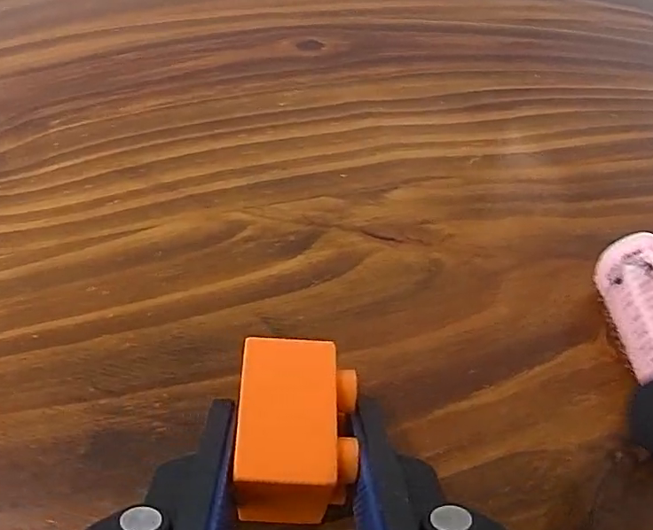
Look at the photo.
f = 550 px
pixel (652, 322) / the desk at (208, 144) distance (cm)	16.6
closest to lens, pixel (515, 117) or the orange brick at (284, 425)	orange brick at (284, 425)
the desk at (208, 144) z-depth (cm)	20.2
depth at pixel (651, 28) (cm)	38.8
